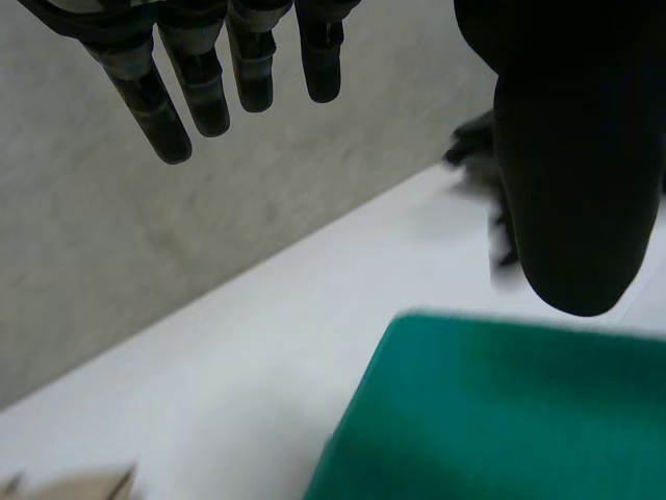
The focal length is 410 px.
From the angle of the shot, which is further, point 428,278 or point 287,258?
point 287,258

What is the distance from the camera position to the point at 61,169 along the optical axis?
0.540 m

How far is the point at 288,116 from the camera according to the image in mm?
727

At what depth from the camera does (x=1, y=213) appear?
0.508m

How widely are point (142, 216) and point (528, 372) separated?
1.830 ft

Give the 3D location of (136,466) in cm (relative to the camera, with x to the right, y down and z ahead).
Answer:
(-15.9, 17.2, 32.7)

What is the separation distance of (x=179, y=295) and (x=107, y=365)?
0.474 feet

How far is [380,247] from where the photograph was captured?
1.895ft

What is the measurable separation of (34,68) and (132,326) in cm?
36.6

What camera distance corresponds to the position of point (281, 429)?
307 mm

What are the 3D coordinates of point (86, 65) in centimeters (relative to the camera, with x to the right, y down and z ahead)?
(-33.3, -25.4, 54.5)

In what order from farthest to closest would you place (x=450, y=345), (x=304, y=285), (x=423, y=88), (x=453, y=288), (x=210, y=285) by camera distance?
(x=423, y=88) → (x=210, y=285) → (x=304, y=285) → (x=453, y=288) → (x=450, y=345)

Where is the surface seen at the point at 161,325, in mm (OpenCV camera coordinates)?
(-256, 107, 606)

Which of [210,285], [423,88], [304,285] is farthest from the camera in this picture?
[423,88]

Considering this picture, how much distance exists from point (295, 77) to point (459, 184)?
349 mm

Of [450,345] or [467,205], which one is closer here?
[450,345]

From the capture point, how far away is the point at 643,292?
12.10 inches

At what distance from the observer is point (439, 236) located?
1.750 feet

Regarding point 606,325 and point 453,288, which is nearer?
point 606,325

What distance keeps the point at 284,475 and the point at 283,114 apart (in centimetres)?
60.1

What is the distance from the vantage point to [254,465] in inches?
11.20

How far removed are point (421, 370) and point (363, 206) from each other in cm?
59.9

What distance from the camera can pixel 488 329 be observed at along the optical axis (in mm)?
254
